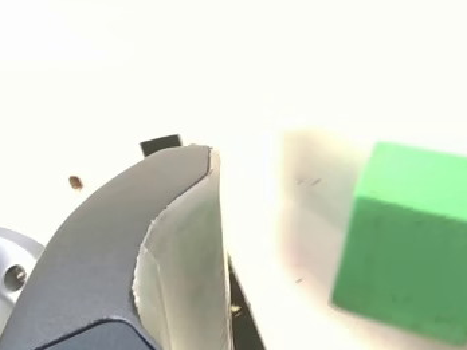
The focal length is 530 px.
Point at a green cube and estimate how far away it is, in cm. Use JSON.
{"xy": [430, 234], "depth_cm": 13.4}
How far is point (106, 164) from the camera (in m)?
0.22
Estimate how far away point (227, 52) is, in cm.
17.5
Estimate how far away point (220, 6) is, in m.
0.17
